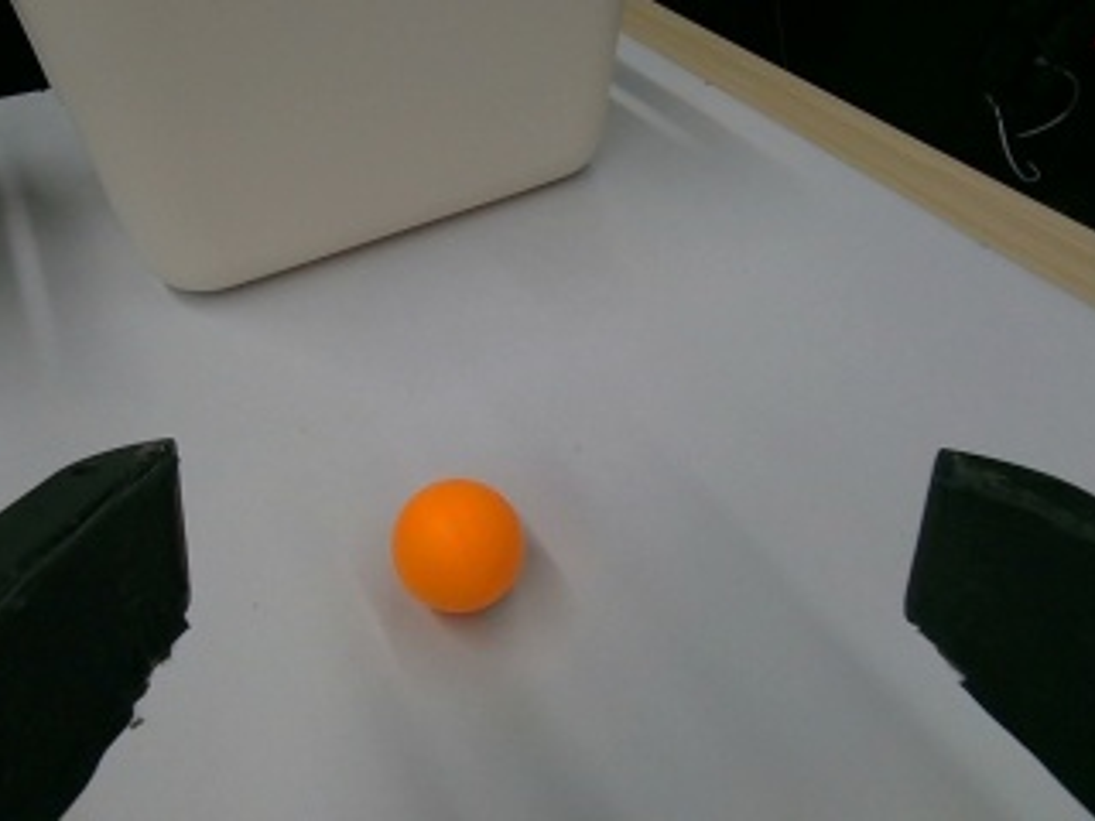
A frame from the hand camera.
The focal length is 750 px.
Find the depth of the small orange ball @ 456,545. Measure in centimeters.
21.1
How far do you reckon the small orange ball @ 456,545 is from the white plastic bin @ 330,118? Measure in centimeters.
18.5
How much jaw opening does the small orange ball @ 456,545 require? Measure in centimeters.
3.9
